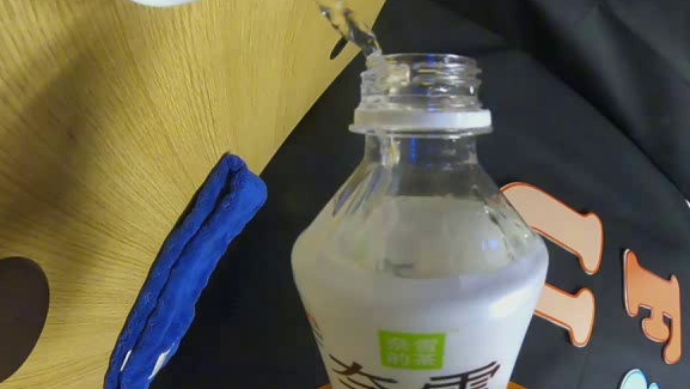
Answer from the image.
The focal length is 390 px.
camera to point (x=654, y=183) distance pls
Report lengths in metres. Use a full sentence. The estimated depth of point (x=654, y=183) from the camera is 0.82 m.
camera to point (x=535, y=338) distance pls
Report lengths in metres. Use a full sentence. The estimated depth of point (x=535, y=338) from the camera is 0.49 m.
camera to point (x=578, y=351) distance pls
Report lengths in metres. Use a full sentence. The estimated depth of point (x=578, y=351) from the camera is 0.50 m.
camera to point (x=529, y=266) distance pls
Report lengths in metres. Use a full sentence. The estimated depth of point (x=529, y=266) from the camera is 0.07 m.
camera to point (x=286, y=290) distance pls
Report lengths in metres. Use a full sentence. The estimated depth of point (x=286, y=290) from the camera is 0.46 m.
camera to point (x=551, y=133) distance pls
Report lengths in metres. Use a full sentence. The estimated depth of point (x=551, y=133) from the camera is 0.71 m.
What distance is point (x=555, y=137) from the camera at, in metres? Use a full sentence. Point (x=555, y=137) appears at a camera distance of 0.71 m.
